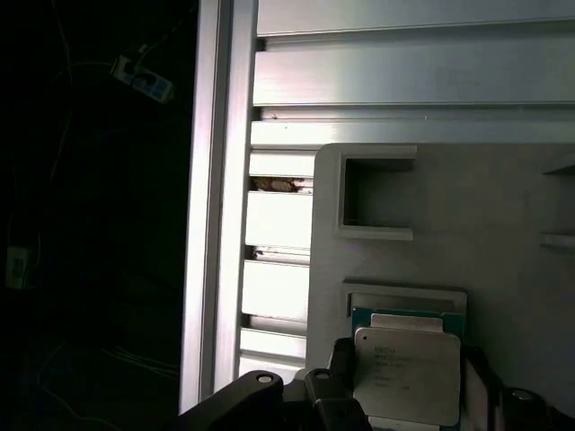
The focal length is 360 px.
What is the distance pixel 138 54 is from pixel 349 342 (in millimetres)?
1206

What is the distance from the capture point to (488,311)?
0.549 ft

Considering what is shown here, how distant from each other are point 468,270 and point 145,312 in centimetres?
110.9

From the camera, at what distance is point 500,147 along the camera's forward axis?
0.167m

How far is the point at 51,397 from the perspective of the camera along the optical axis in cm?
120.1

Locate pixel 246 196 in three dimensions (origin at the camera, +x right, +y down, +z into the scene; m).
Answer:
(-0.022, -0.015, 0.204)

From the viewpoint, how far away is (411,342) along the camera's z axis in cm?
14.3

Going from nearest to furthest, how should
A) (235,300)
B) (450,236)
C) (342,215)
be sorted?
(342,215) < (450,236) < (235,300)

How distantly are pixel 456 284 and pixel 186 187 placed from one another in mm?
984

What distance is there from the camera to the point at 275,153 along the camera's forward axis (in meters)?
0.199

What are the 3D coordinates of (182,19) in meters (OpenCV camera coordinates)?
(-0.310, -0.612, 1.063)

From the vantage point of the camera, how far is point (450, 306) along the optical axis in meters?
0.163

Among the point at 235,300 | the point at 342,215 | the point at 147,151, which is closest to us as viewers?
the point at 342,215

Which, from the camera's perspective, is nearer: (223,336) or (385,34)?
(385,34)

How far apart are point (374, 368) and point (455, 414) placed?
0.107 ft

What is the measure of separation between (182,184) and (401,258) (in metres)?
0.975

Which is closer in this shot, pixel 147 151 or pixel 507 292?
pixel 507 292

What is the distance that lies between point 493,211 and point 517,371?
76 millimetres

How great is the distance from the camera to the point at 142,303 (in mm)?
1111

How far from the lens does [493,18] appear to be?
172 mm

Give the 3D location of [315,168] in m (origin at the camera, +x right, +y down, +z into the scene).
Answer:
(0.016, -0.028, 0.188)

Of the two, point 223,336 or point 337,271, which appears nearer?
point 337,271

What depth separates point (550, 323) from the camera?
161 mm
